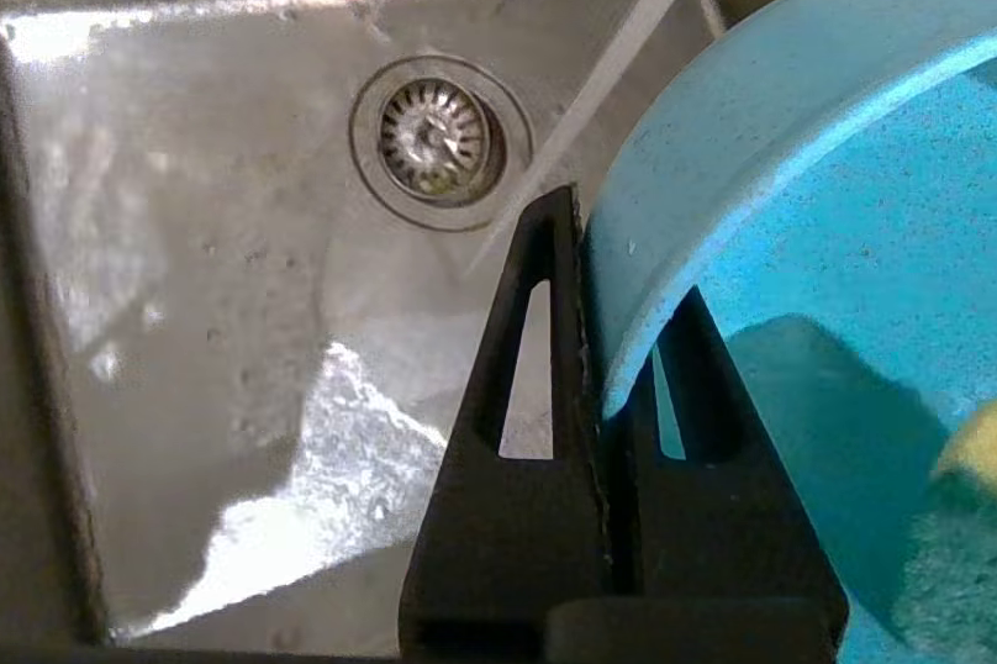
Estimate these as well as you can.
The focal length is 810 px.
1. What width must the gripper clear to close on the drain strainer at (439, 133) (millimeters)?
roughly 102 millimeters
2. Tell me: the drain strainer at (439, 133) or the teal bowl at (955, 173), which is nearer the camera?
the teal bowl
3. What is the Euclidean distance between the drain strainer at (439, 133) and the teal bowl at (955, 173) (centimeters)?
Roughly 37.4 centimeters.
